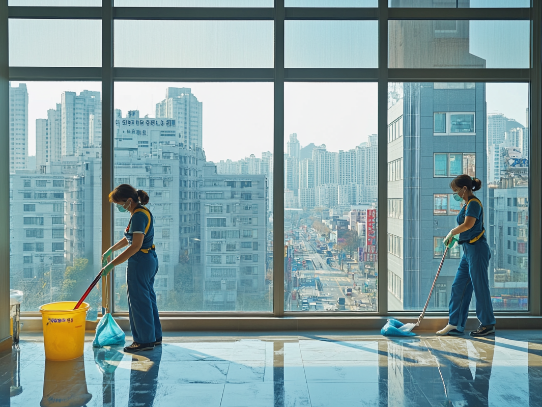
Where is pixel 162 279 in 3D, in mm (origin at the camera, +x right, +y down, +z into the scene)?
(-1009, 711, 4495)

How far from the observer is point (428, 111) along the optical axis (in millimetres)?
4504

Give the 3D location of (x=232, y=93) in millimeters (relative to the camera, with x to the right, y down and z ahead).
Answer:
(-361, -1023, 4519)

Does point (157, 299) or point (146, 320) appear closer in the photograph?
point (146, 320)

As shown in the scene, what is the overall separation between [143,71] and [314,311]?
2.73m

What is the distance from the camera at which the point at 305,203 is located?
455 centimetres

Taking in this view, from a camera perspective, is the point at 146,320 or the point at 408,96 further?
the point at 408,96

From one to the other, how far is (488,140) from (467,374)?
2337mm

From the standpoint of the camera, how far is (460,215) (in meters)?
4.21

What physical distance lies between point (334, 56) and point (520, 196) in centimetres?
221

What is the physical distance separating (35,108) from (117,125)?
2.49 feet

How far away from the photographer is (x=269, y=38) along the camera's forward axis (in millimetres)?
4483

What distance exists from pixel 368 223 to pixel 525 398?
2.09 metres

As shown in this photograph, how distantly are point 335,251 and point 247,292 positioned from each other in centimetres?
91

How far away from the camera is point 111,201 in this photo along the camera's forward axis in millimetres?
3979

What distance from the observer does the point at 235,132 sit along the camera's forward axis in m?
4.51

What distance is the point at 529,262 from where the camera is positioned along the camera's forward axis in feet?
14.9

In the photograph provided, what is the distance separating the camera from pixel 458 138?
177 inches

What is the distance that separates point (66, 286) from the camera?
14.6ft

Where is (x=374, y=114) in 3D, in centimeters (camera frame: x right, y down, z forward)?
(98, -83, 453)
